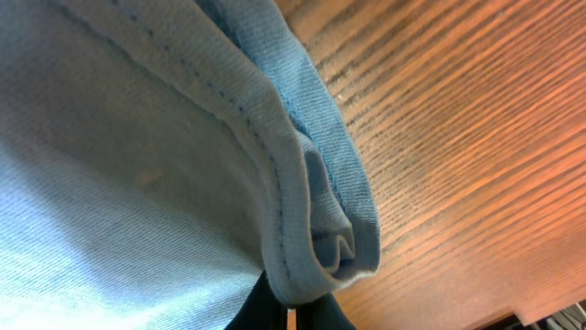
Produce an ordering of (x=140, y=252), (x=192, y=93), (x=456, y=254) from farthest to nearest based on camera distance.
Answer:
(x=456, y=254), (x=140, y=252), (x=192, y=93)

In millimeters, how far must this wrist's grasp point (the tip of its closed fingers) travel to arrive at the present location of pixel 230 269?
20

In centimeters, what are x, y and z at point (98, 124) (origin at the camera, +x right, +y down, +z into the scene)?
(-4.0, -0.8, 6.1)

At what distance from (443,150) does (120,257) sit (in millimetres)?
101

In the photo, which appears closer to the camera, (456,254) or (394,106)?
(394,106)

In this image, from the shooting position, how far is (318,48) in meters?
0.064

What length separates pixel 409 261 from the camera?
5.36 inches

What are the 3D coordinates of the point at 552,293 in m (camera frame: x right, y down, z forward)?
(0.199, 0.098, 0.223)

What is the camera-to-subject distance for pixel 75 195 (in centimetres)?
6.9

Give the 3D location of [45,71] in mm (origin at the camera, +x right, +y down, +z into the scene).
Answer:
(-45, -17, 54)

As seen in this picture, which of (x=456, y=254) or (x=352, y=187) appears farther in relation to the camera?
(x=456, y=254)

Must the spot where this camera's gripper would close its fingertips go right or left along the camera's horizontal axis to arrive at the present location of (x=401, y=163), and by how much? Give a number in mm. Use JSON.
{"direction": "right", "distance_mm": 35}

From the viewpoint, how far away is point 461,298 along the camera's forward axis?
0.604 feet

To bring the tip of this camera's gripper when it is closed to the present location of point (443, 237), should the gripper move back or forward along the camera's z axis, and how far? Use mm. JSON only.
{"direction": "forward", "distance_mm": 35}

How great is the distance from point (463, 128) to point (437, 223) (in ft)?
0.155

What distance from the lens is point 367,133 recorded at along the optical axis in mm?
82

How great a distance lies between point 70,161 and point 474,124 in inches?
4.23

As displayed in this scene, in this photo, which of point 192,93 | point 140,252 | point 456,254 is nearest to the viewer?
point 192,93

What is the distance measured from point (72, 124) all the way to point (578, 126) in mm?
150

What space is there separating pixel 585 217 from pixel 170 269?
19.7cm

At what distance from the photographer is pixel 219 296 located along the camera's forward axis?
10.4 centimetres

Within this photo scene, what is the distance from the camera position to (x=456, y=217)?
0.398 ft

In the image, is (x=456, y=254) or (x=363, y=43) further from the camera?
(x=456, y=254)

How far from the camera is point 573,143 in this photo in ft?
0.351

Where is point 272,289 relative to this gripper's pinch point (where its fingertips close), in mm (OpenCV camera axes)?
(-4, -5, -25)

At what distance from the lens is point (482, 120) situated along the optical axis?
89 mm
